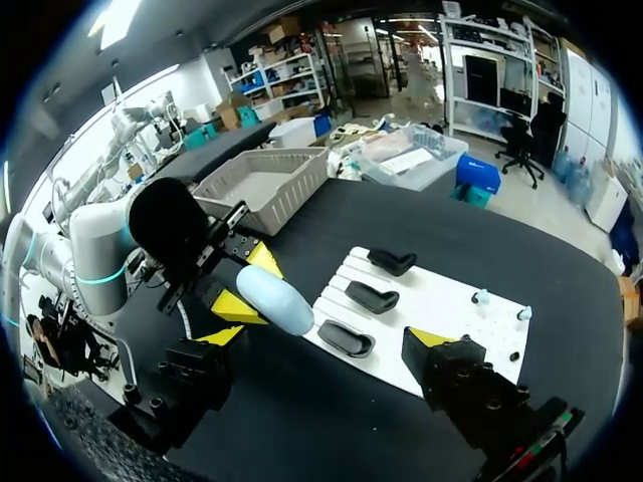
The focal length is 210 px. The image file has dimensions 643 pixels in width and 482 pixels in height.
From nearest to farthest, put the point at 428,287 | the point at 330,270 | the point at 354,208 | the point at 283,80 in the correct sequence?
1. the point at 428,287
2. the point at 330,270
3. the point at 354,208
4. the point at 283,80

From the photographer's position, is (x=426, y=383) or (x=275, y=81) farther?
(x=275, y=81)

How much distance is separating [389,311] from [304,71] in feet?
12.342

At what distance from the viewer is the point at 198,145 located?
153.6cm

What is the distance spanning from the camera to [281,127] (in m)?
1.591

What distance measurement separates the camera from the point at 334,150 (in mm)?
1022

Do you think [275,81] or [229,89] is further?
[229,89]

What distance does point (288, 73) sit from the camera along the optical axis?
2.570m

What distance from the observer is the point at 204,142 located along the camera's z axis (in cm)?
152.6

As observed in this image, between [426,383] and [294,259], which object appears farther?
[294,259]

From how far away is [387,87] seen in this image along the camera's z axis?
12.613ft

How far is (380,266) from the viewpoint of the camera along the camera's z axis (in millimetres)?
278

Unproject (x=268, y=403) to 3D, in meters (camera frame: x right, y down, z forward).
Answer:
(-0.072, 0.191, 0.211)

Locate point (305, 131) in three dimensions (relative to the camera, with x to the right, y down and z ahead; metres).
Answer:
(-0.168, -1.014, 1.561)

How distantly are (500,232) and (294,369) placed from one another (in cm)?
40.3

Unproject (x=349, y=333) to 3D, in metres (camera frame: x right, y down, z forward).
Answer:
(0.025, 0.090, 0.221)

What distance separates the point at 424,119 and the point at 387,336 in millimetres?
3632

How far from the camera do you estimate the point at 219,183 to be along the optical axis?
572mm

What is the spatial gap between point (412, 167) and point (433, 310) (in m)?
0.588

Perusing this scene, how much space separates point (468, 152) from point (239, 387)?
2.748 metres

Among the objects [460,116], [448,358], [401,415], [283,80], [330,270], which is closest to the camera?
[448,358]

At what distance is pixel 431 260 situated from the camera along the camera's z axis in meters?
0.292

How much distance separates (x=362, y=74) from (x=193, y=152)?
180.47 inches
